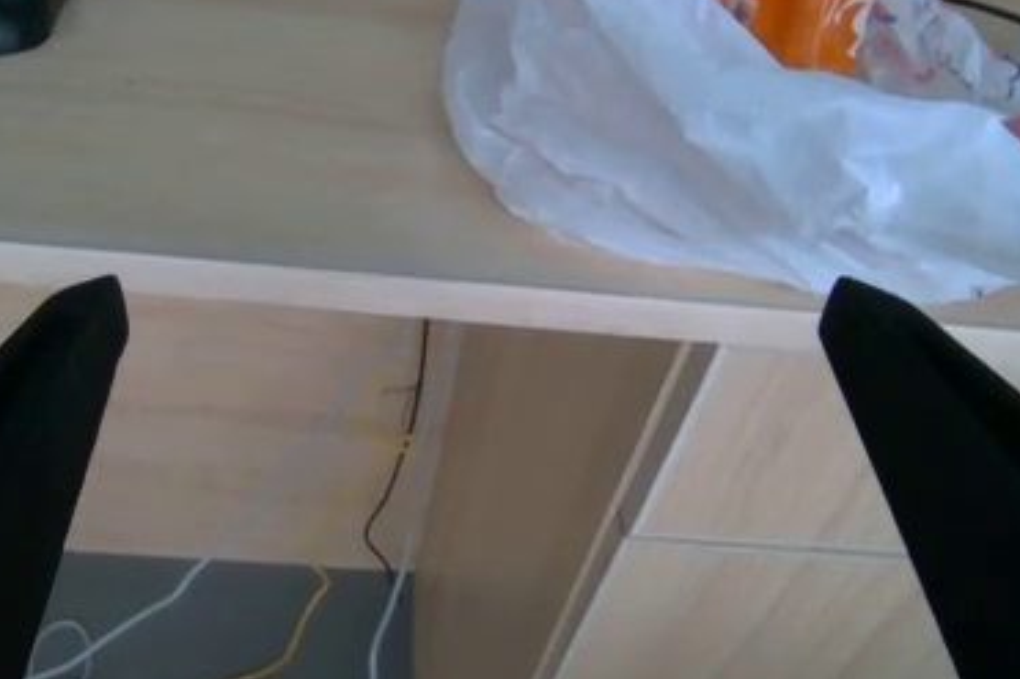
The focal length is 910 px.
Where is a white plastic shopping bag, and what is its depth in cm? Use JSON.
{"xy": [694, 158], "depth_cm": 31.3}
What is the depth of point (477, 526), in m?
0.806
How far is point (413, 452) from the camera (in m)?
1.070
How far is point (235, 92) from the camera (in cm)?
40.7
